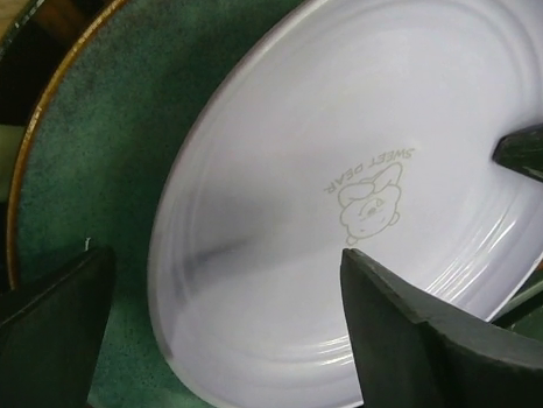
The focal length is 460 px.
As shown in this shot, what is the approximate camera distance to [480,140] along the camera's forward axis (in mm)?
202

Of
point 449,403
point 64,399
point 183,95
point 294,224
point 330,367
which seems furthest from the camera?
point 330,367

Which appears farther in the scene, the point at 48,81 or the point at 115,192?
the point at 115,192

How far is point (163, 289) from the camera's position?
0.488ft

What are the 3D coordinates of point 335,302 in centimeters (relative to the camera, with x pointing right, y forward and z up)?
(2.8, 20.6, -4.4)

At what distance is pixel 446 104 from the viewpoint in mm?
183

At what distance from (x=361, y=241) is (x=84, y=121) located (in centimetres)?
12.3

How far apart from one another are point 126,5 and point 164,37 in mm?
17

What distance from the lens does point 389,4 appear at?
14.3 centimetres

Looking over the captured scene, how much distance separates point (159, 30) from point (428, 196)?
0.14 m

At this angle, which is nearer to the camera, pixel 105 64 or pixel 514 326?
pixel 105 64

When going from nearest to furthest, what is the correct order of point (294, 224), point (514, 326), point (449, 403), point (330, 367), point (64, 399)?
point (449, 403) → point (64, 399) → point (294, 224) → point (330, 367) → point (514, 326)

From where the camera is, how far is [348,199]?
0.18 m

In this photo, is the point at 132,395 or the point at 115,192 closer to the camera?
the point at 115,192

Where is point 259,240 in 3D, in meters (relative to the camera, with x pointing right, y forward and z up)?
(-0.005, 0.172, -0.014)

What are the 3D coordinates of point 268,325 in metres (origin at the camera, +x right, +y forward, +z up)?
(-0.001, 0.190, -0.050)

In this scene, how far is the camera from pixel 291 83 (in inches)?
5.79

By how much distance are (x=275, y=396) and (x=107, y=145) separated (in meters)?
0.12

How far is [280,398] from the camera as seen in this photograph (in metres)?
0.20

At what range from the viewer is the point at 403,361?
3.60 inches

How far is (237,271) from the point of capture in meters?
0.17

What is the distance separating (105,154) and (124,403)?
0.09 metres

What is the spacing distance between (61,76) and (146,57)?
27 mm
